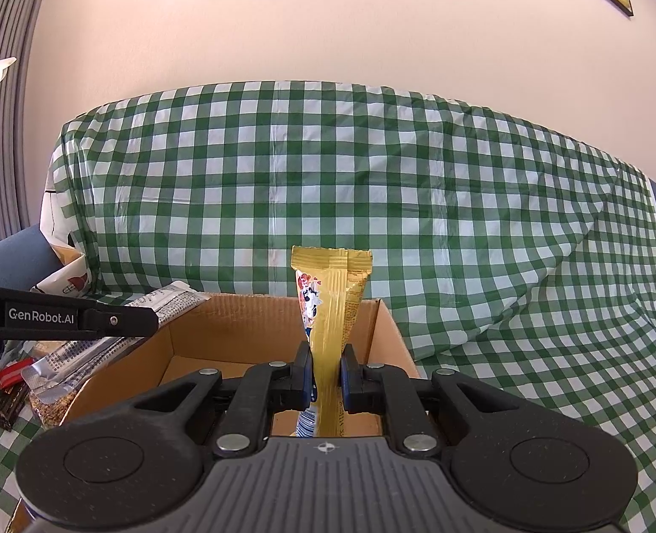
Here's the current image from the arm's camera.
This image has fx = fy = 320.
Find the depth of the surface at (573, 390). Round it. 0.38 m
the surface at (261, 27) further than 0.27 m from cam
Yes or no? yes
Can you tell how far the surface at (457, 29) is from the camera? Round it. 0.62 m
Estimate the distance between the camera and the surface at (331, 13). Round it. 0.60 m
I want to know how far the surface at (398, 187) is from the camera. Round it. 0.57 m
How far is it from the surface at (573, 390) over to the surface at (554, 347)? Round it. 0.12 m
